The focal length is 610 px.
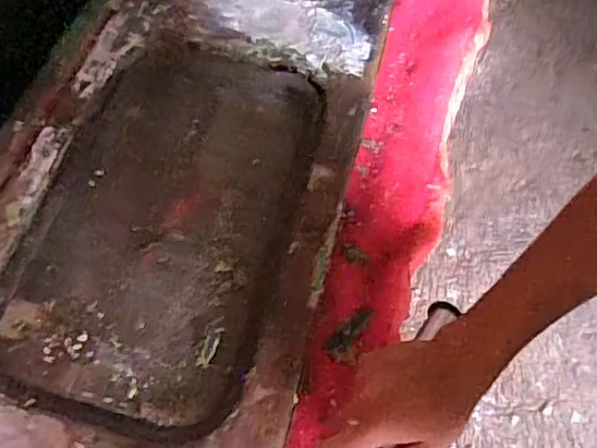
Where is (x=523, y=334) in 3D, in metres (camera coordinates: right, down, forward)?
(0.166, 0.080, 0.459)

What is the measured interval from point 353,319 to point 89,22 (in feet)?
1.61

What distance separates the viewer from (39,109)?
684 millimetres

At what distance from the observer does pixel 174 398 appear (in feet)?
1.88

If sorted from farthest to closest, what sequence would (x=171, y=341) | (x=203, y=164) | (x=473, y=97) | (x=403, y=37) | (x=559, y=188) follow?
(x=473, y=97)
(x=559, y=188)
(x=403, y=37)
(x=203, y=164)
(x=171, y=341)

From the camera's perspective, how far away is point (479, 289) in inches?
56.75

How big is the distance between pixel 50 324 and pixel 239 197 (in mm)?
230

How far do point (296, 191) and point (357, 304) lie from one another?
142mm

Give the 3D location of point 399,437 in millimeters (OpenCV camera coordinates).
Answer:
(68, 143, 424)

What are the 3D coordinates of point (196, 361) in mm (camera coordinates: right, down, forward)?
(-97, 129, 588)

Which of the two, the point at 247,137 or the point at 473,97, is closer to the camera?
the point at 247,137

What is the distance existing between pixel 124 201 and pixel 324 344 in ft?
0.88

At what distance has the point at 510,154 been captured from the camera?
1638 mm

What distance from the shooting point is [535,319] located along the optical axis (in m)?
0.46

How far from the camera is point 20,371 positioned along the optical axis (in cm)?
56.5

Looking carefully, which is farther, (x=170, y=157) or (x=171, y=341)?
(x=170, y=157)

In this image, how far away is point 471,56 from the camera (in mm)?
908

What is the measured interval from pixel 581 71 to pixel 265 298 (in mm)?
1583

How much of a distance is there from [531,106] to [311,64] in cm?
115.8

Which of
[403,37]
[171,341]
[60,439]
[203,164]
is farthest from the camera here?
[403,37]

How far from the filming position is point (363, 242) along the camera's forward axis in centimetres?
71.7

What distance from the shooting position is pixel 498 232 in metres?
1.51

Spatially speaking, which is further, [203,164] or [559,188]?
[559,188]
